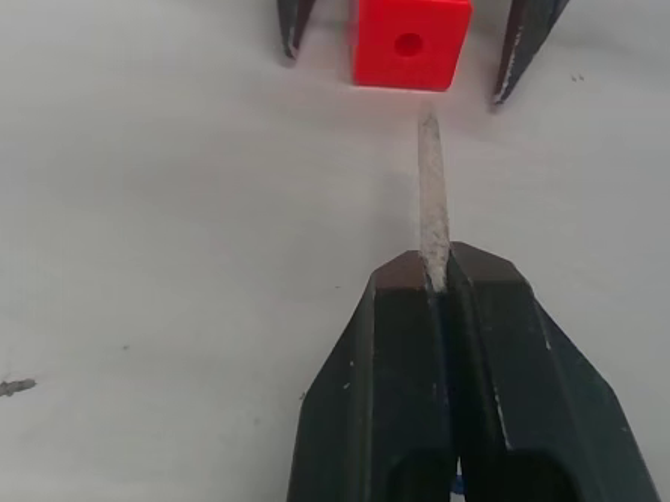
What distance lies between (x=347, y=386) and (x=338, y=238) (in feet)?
0.204

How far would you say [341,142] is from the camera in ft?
0.470

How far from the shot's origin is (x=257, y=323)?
0.376 feet

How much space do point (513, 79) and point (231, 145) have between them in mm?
75

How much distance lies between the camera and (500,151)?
14.8 centimetres

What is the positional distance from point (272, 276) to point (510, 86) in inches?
3.25

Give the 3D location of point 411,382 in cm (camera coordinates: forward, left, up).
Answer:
(6.2, -0.8, -1.4)

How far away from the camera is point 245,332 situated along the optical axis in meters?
0.114

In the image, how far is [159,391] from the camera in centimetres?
10.8

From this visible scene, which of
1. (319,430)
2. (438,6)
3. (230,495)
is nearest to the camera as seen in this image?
(319,430)

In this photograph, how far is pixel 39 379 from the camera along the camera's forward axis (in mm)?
109

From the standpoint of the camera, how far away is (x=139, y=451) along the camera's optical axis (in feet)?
0.339

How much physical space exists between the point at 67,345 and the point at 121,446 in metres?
0.022

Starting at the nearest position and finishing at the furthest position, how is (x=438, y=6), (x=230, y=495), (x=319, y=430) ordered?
(x=319, y=430)
(x=230, y=495)
(x=438, y=6)

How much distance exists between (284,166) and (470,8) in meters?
0.060

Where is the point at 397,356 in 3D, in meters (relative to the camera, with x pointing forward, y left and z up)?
(0.065, -0.007, -0.011)

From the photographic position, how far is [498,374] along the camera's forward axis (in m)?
0.062

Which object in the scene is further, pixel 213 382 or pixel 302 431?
pixel 213 382

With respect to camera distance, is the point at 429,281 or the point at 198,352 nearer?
the point at 429,281

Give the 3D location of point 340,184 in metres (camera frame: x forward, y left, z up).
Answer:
(0.136, -0.001, 0.015)

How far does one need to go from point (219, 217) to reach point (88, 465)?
0.051 metres

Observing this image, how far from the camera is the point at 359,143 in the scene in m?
0.143

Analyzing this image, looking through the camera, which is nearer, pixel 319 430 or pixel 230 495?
pixel 319 430
